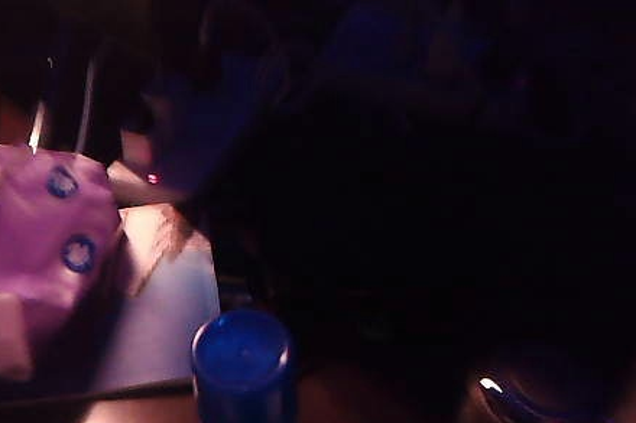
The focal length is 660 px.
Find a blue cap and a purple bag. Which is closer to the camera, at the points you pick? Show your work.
Blue cap: at (242, 351), depth ≈ 23.3 cm
Purple bag: at (2, 250), depth ≈ 37.2 cm
Compare the depths: 23.3 < 37.2
Closer to the camera: blue cap
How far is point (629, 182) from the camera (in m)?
0.57
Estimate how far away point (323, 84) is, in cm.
64.6
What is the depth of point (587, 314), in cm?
45.2
